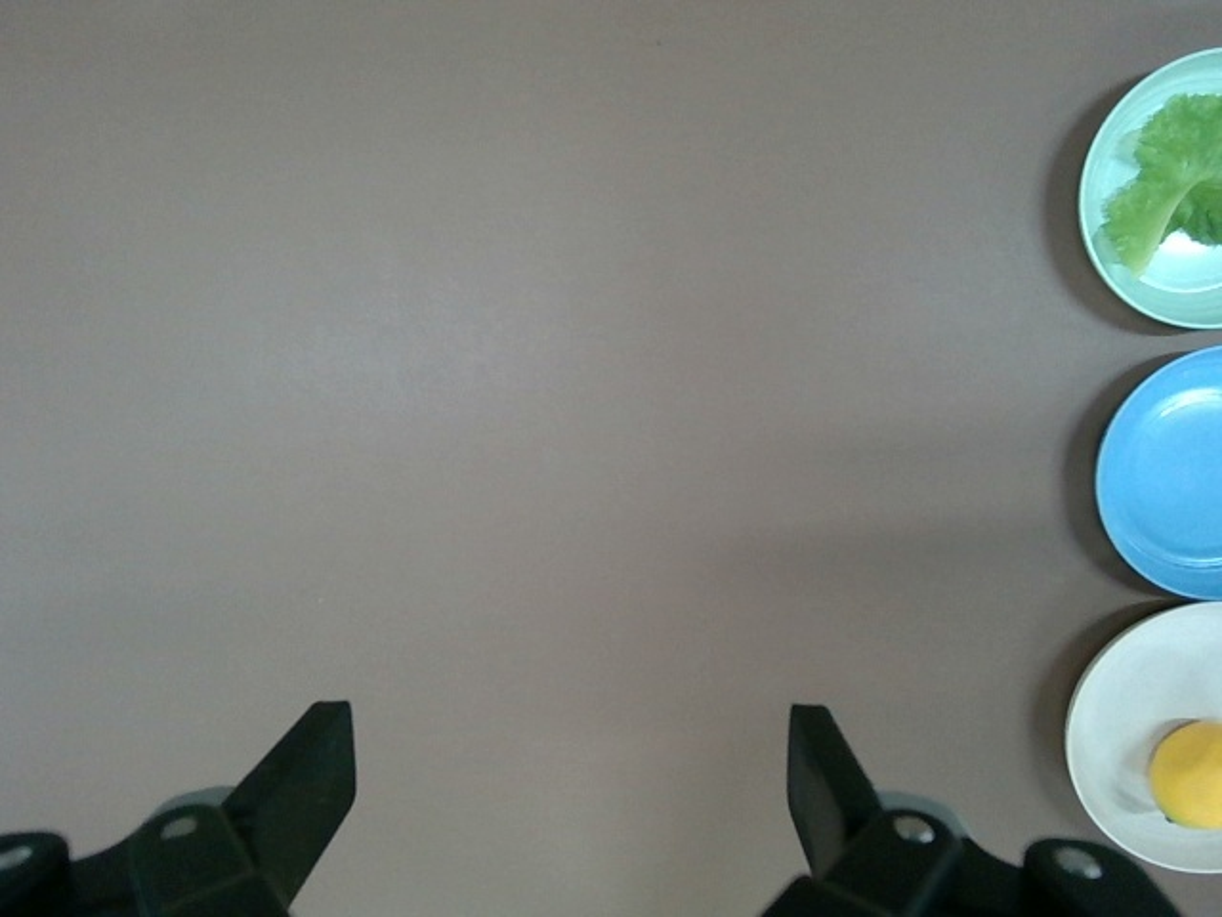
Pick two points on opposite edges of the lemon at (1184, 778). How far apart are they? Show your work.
Real size ≈ 7.7 cm
Opposite edges: (1184, 725), (1184, 826)
Apparent size = 826 - 725 = 101 px
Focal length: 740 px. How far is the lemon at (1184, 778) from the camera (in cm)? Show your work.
Depth = focal length × real size / apparent size = 740 × 7.7 / 101 = 56.4 cm
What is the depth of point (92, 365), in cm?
61.4
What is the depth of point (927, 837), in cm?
10.2
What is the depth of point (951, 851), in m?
0.100
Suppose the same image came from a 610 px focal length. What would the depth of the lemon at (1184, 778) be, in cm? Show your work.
Depth = focal length × real size / apparent size = 610 × 7.7 / 101 = 46.5 cm
